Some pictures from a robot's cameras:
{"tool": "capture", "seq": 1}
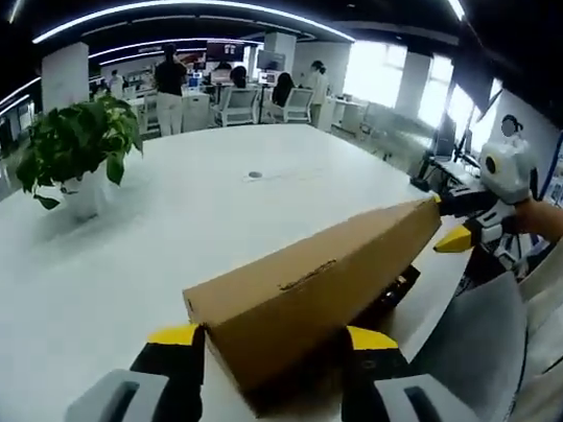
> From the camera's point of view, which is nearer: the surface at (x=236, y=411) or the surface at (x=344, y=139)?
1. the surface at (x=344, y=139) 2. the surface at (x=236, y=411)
2
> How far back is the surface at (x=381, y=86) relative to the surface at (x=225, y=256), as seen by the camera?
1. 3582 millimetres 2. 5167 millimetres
1
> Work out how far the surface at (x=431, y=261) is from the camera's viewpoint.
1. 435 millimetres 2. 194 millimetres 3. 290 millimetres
1
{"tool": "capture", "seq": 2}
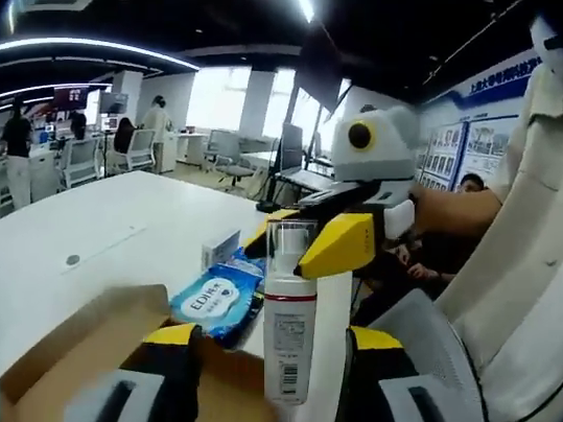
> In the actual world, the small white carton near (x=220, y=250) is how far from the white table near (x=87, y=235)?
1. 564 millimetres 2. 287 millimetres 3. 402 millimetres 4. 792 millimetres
3
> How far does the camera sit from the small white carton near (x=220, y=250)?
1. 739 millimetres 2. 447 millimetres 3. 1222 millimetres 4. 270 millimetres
2
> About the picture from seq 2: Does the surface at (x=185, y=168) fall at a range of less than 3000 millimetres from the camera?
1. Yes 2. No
2
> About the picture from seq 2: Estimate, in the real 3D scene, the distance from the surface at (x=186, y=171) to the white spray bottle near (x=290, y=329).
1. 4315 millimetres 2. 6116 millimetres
1
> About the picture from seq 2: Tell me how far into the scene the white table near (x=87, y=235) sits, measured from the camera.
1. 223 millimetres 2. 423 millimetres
2
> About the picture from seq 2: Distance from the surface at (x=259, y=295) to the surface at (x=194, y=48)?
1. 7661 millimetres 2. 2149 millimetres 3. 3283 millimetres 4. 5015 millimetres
4
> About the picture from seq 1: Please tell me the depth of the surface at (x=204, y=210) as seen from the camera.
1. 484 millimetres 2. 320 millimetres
1
